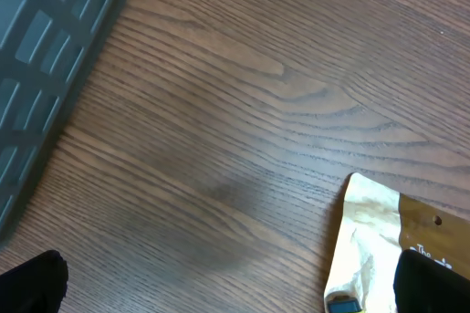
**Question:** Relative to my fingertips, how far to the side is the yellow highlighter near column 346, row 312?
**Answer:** 8.7 centimetres to the right or so.

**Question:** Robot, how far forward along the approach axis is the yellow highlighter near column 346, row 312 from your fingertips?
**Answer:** Roughly 7.1 centimetres.

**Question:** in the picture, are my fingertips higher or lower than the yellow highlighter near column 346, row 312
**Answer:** In the picture, the fingertips appear higher than the yellow highlighter near column 346, row 312.

